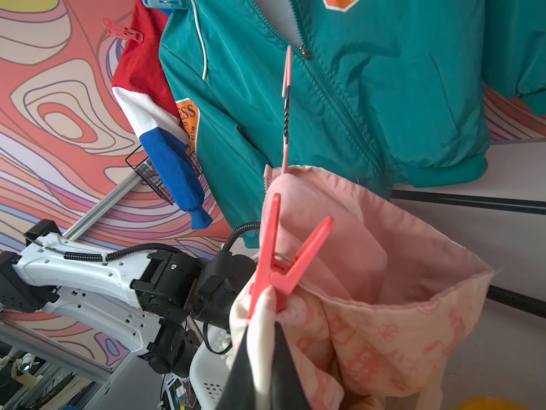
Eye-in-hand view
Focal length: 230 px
In this picture, how far from the camera is the surface at [115, 190]? Answer in a sentence.
Answer: From the viewpoint of this photo, the surface at [115, 190] is 662 mm away.
the surface at [163, 335] further than 300 mm from cam
Write 1 for yes and 0 for no.
Answer: 1
How far back from the surface at [499, 56] is the surface at [40, 104] along the optical axis? Answer in a sentence.
Answer: The surface at [40, 104] is farther from the camera than the surface at [499, 56] by 285 mm.
Which has the larger distance to the camera, the surface at [340, 52] or the surface at [102, 165]? Answer in a sentence.
Answer: Between the surface at [102, 165] and the surface at [340, 52], the one that lies farther from the camera is the surface at [102, 165].
distance camera the surface at [123, 166]
Answer in a sentence.
Answer: The distance between the lens and the surface at [123, 166] is 680 mm.
